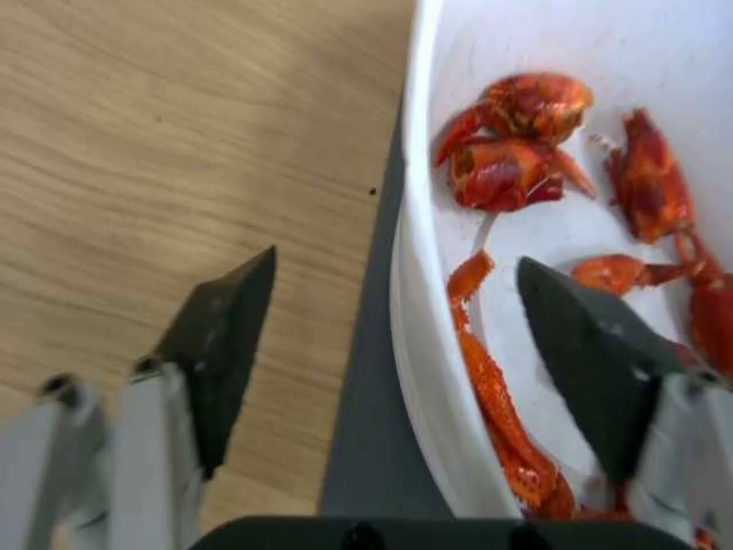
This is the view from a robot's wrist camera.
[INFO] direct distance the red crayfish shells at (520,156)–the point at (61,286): 20 cm.
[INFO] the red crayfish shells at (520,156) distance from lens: 17 cm.
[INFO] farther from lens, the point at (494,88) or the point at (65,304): The point at (494,88).
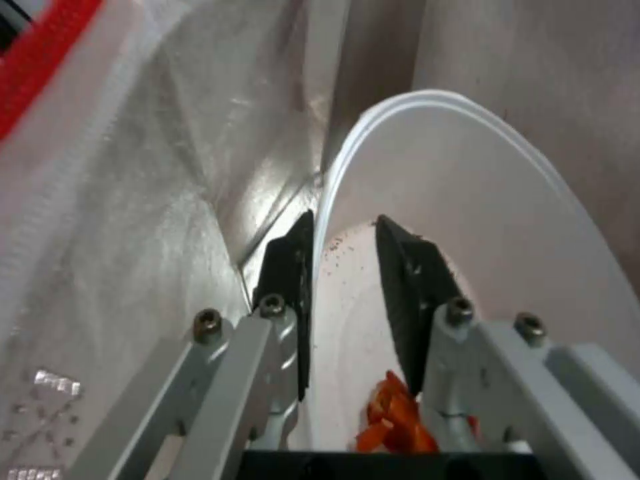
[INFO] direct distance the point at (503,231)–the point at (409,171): 6 cm.
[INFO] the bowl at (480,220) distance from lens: 19 cm.
